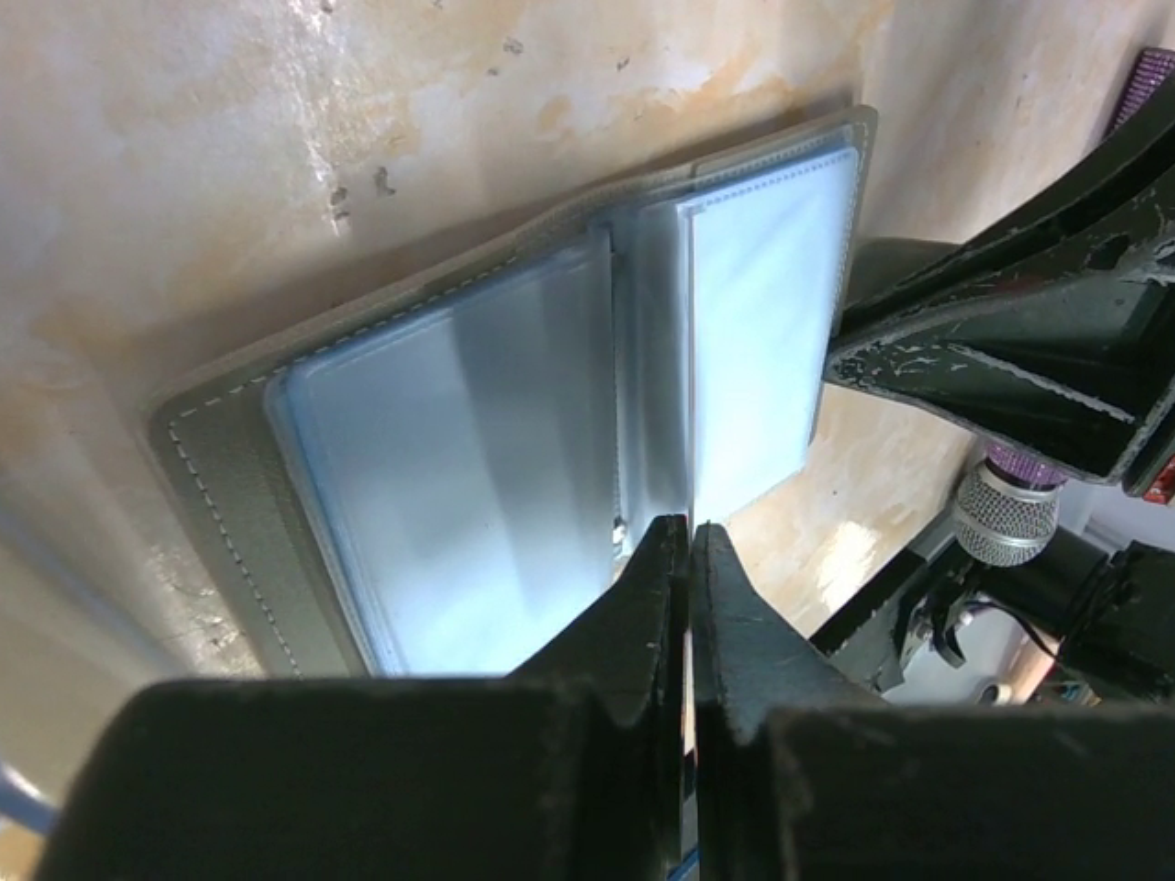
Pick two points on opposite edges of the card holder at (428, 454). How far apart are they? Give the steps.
Physical span ≈ 14.6 cm
Edges: (216, 582), (838, 299)
Apparent span = √((838 − 216)² + (582 − 299)²) = 683 px
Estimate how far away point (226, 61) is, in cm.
9.3
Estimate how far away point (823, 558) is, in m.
0.32
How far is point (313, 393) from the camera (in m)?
0.12
